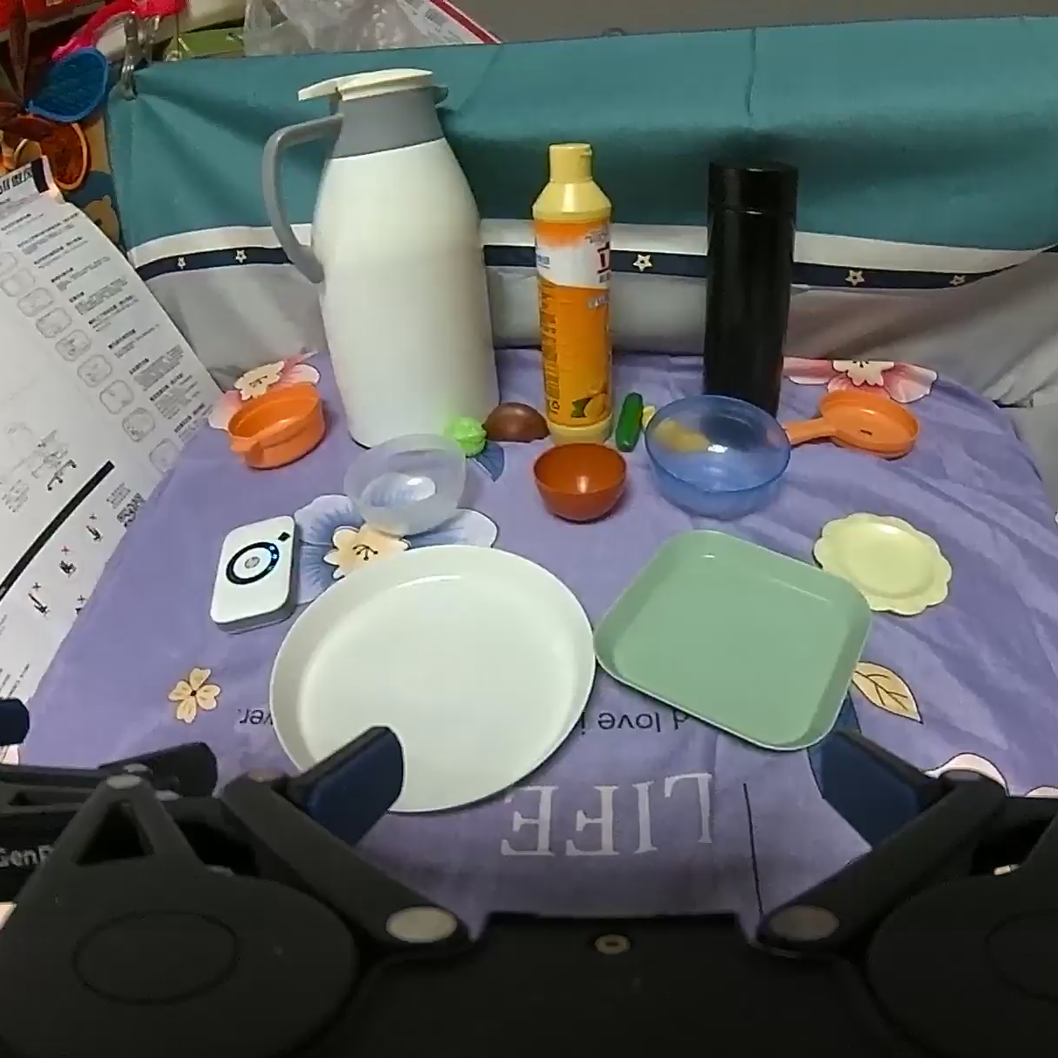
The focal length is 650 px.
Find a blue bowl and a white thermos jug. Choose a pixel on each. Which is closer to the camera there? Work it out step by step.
Blue bowl: at (719, 455), depth ≈ 48.9 cm
White thermos jug: at (393, 258), depth ≈ 42.1 cm
Depths: 42.1 < 48.9
Closer: white thermos jug
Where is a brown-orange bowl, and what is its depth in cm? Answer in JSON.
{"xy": [578, 479], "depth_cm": 47.0}
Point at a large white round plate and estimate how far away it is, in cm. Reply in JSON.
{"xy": [462, 649], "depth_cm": 37.9}
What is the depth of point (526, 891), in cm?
27.5
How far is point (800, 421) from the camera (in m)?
0.52
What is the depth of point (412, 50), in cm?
44.7
